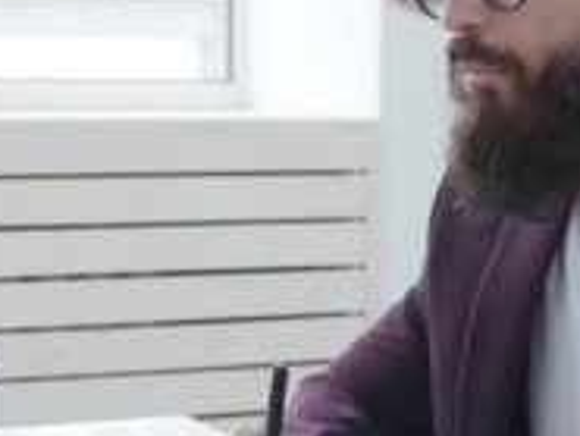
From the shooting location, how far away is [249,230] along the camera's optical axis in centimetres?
312

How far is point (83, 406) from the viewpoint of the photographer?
119 inches

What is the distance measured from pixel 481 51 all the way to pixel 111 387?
1686 millimetres

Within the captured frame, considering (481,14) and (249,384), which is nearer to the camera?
(481,14)

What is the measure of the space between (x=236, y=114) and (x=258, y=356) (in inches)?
17.6

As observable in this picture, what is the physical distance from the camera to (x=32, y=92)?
3340 mm

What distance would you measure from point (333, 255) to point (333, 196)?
0.10m

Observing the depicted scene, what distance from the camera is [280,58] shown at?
136 inches

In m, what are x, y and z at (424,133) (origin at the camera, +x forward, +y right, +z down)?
(3.25, 0.23, -0.15)

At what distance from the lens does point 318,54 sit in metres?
3.35

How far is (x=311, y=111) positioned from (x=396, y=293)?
1.20 ft

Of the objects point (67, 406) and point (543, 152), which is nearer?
point (543, 152)

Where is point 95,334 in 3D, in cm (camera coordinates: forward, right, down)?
(301, -32, 19)

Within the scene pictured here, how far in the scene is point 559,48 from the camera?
1451 millimetres

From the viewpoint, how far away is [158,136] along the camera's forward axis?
302cm

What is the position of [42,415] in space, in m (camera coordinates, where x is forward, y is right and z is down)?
(2.97, -0.40, 0.32)

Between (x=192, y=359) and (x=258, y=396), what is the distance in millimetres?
160

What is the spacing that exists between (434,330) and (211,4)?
201 cm

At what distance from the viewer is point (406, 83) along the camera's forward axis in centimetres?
322

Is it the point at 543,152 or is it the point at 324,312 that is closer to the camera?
the point at 543,152

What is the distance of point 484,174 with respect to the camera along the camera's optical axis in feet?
4.96
